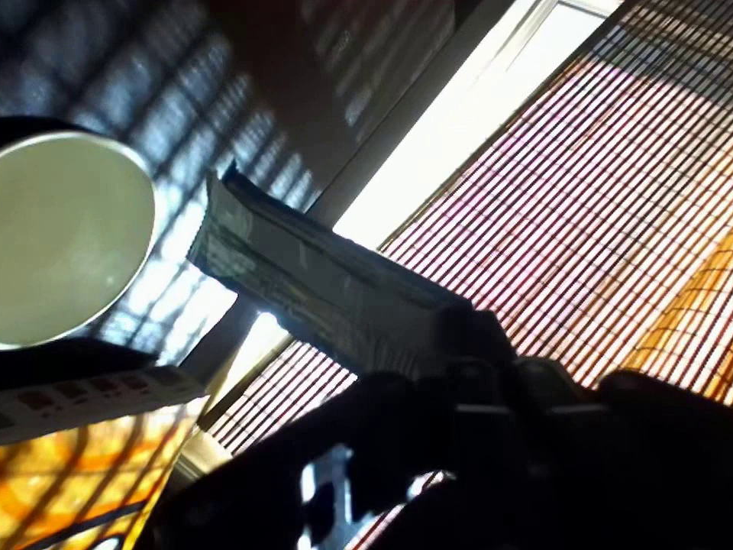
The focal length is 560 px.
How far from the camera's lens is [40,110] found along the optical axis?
29.6 centimetres

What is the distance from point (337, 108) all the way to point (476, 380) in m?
0.456

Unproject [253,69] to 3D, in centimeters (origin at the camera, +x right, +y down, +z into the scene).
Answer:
(-8.3, -15.1, 41.3)

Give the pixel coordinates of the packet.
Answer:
(323, 283)

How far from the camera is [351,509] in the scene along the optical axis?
0.112 metres

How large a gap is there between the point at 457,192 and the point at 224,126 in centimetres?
89.4

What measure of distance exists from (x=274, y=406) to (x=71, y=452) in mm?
741

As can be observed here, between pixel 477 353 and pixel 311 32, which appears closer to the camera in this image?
pixel 477 353

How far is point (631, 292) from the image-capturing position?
3.741ft

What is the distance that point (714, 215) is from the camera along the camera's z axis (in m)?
1.165

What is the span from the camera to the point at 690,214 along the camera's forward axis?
1173mm

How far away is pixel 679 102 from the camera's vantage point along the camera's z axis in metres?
1.266

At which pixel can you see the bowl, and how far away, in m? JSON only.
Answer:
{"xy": [40, 241], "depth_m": 0.294}

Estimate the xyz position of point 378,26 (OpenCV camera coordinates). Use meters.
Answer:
(0.011, -0.231, 0.522)

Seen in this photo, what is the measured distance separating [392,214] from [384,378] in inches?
43.89

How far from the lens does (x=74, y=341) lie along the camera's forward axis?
1.322ft

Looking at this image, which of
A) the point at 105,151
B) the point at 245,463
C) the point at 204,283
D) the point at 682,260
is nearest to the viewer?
the point at 245,463

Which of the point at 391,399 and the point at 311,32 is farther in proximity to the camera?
the point at 311,32

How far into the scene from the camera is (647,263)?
1153 mm
